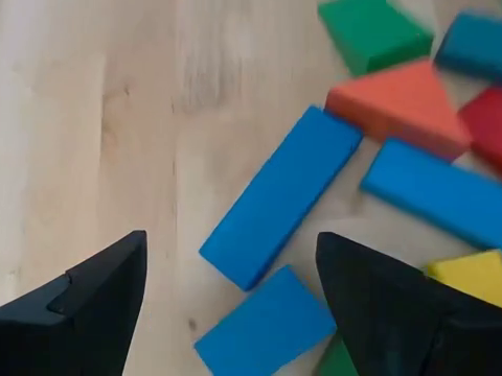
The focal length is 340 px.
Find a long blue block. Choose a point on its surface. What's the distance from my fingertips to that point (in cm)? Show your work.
Where the fingertips would meet: at (236, 250), depth ≈ 11.0 cm
Long blue block: at (280, 196), depth ≈ 15.5 cm
Forward = object depth - fingertip depth = 15.5 - 11.0 = 4.5 cm
Right of the fingertips ≈ 2.5 cm
Down from the fingertips ≈ -1.7 cm
Total distance = √(forward² + right² + down²) = √(4.5² + 2.5² + (-1.7)²) = 5.4 cm
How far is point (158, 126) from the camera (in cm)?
19.3
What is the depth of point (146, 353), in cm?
16.6
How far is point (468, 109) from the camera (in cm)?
15.4
